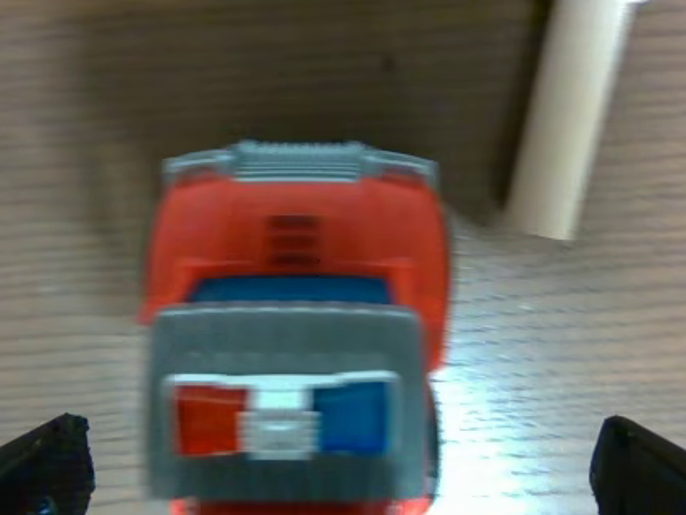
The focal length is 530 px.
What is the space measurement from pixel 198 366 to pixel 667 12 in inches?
5.18

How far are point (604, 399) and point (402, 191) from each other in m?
0.10

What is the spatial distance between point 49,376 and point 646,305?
0.16 m

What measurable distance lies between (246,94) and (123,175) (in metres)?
0.04

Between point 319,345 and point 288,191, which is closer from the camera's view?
point 319,345

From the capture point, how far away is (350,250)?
0.285 ft

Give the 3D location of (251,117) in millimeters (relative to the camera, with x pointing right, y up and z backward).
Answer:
(-22, 34, -127)

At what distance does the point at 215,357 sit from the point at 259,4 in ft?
0.29

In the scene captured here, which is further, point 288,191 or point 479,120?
point 479,120

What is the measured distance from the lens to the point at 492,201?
0.13 m

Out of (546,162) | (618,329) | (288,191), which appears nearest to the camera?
(288,191)

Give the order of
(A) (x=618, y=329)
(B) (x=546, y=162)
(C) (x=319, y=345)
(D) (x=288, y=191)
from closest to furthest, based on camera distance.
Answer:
1. (C) (x=319, y=345)
2. (D) (x=288, y=191)
3. (B) (x=546, y=162)
4. (A) (x=618, y=329)

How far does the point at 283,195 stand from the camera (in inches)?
3.54

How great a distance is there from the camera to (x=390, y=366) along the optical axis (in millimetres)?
69

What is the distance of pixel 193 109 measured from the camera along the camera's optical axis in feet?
0.42

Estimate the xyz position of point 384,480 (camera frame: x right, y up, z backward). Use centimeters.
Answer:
(0.5, -2.9, -6.9)

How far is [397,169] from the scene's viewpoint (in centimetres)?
9.8

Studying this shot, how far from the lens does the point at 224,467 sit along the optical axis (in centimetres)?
6.8

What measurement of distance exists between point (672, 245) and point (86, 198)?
151mm

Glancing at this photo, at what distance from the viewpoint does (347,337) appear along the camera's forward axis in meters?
0.07

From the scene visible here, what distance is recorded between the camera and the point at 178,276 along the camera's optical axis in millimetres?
87

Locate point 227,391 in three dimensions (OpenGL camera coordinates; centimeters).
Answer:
(-1.5, -1.7, -6.7)
